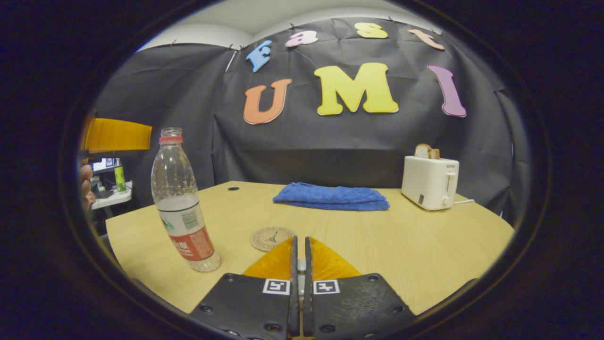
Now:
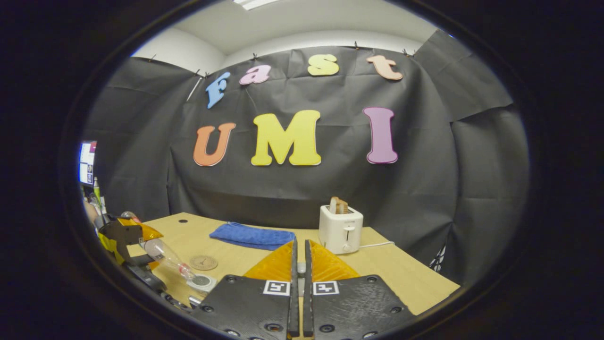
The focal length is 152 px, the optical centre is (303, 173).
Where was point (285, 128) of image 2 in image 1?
[353, 78]
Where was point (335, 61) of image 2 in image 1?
[380, 28]
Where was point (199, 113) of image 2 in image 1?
[244, 78]
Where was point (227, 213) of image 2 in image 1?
[288, 175]
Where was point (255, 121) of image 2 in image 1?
[315, 73]
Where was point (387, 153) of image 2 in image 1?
[458, 107]
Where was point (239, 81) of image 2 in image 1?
[285, 44]
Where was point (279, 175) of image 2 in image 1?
[353, 124]
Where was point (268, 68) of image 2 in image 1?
[313, 32]
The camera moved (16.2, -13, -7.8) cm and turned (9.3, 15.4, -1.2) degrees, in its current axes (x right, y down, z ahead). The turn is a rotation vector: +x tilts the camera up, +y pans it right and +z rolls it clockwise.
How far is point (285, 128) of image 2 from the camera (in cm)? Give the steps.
In image 1: (353, 78)
Lens distortion: too large to triangulate
Estimated depth ≈ 71.8 cm
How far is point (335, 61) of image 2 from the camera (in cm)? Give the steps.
In image 1: (380, 28)
Lens distortion: too large to triangulate
Estimated depth ≈ 71.4 cm
